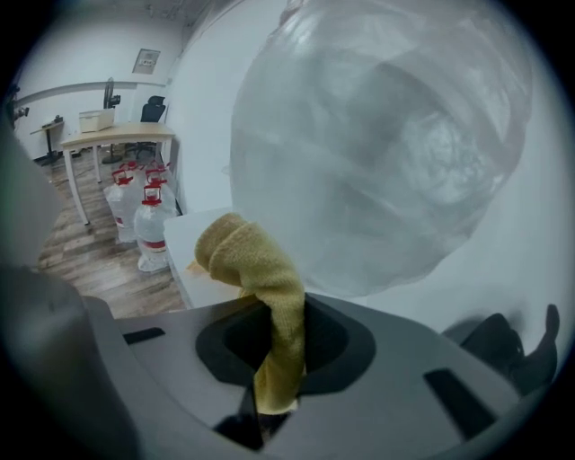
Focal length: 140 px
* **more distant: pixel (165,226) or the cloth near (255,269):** pixel (165,226)
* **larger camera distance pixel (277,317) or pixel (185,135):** pixel (185,135)
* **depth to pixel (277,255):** 8.7 cm
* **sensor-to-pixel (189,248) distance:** 13.6 cm
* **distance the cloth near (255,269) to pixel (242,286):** 2.4 cm
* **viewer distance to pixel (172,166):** 102.7 cm
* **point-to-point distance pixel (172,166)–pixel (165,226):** 145.3 cm
